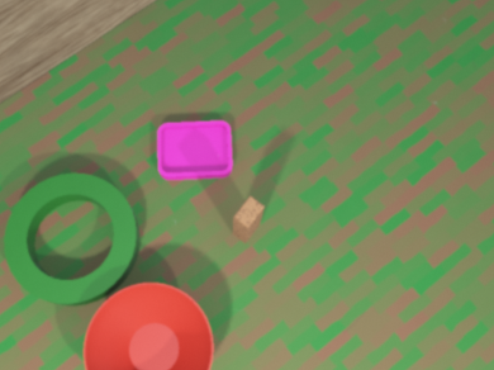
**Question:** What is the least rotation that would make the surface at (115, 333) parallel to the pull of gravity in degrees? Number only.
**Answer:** 40

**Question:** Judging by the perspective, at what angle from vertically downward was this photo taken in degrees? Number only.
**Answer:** 16

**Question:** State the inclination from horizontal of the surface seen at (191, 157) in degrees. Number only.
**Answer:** 0

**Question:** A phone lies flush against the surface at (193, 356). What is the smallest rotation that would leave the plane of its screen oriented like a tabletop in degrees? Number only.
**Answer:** 51

